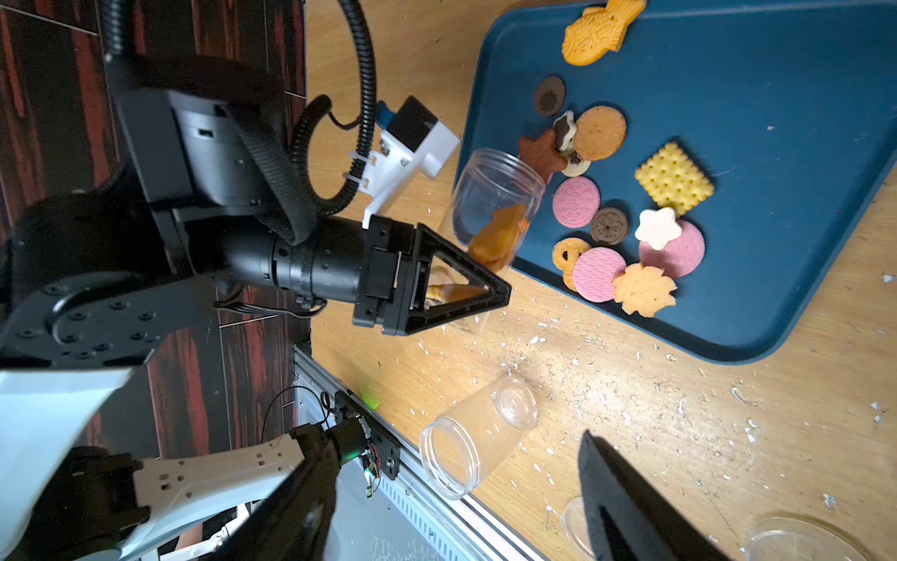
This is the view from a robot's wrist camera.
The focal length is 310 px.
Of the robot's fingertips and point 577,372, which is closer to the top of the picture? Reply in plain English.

Point 577,372 is nearer the top of the picture than the robot's fingertips.

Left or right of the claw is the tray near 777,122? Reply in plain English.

In the photo, the tray near 777,122 is found to the right of the gripper.

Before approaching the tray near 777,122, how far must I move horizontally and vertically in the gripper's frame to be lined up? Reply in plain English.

The in-plane displacement from the gripper axis to the tray near 777,122 amounts to 20.4 cm to the right and 8.2 cm up.

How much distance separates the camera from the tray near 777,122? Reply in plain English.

From where the picture was taken, the tray near 777,122 is about 20.0 cm away.

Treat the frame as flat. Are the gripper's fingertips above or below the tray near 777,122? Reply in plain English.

The gripper's fingertips appear below the tray near 777,122 in the frame.

